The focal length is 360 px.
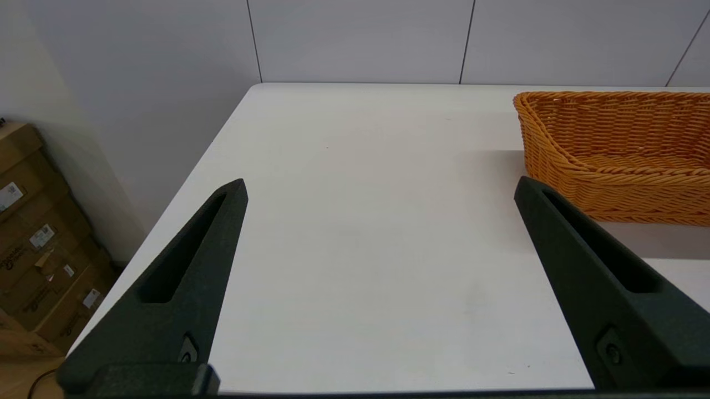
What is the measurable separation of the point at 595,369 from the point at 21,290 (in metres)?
1.16

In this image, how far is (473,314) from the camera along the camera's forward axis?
312mm

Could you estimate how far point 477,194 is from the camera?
0.44 meters

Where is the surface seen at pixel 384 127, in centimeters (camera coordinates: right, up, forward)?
(3.7, 12.0, 55.5)

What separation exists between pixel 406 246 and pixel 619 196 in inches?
8.61

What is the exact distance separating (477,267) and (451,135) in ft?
0.84

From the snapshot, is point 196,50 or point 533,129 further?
point 196,50

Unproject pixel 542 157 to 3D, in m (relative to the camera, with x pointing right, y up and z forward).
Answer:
(0.195, 0.050, 0.382)

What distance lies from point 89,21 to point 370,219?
0.62 m

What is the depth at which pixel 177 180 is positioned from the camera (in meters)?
0.85

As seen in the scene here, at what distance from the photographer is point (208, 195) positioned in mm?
424

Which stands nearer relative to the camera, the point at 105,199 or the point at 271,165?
the point at 271,165

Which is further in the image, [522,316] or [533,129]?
[533,129]

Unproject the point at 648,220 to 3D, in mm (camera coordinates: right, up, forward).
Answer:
(317, -18, 390)

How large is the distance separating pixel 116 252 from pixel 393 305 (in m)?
1.12

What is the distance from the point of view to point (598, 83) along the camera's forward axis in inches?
27.12

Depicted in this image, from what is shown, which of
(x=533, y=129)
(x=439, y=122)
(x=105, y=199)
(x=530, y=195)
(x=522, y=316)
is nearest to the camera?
(x=530, y=195)

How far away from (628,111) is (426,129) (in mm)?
264

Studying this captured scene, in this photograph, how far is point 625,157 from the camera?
1.633 feet

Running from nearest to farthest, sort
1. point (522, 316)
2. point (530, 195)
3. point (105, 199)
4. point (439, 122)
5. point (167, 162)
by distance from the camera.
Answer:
point (530, 195)
point (522, 316)
point (439, 122)
point (167, 162)
point (105, 199)

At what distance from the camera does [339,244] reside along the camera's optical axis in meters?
0.37

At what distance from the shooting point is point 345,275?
0.34m

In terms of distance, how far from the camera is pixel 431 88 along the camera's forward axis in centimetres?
66.8
